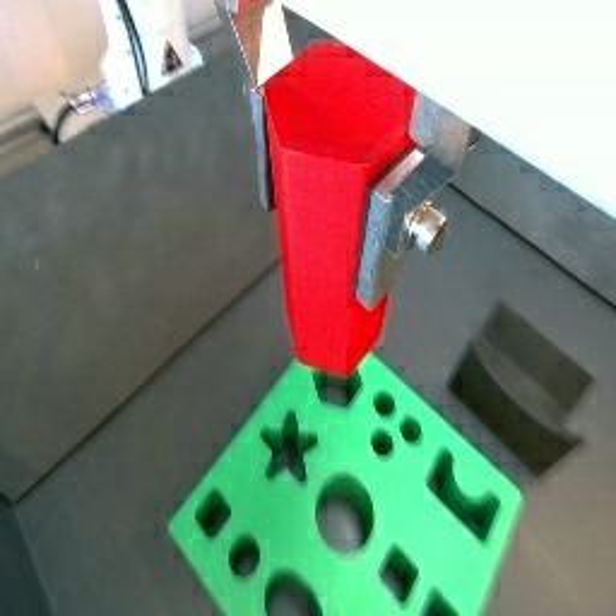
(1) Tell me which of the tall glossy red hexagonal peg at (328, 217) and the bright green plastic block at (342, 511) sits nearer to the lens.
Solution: Of the two, the tall glossy red hexagonal peg at (328, 217) and the bright green plastic block at (342, 511), the one nearest the camera is the tall glossy red hexagonal peg.
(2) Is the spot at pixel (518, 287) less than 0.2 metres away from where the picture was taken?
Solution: No.
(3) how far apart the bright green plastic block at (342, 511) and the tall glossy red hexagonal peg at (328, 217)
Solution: The direct distance between the bright green plastic block at (342, 511) and the tall glossy red hexagonal peg at (328, 217) works out to 303 millimetres.
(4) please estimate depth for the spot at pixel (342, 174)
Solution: The distance from the camera to the spot at pixel (342, 174) is 113 millimetres.
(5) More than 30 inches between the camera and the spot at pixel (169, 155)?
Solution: No.
